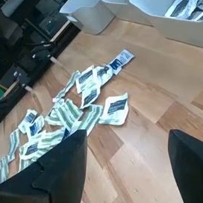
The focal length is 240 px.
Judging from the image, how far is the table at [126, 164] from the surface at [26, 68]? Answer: 48.8 centimeters
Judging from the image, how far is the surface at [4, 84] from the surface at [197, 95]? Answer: 89.9 centimeters
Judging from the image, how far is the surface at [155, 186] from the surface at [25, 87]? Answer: 52.7 centimeters
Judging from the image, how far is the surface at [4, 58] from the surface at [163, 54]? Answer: 45.9 centimeters
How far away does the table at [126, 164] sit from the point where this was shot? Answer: 29.0 centimeters
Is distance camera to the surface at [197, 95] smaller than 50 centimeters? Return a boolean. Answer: True
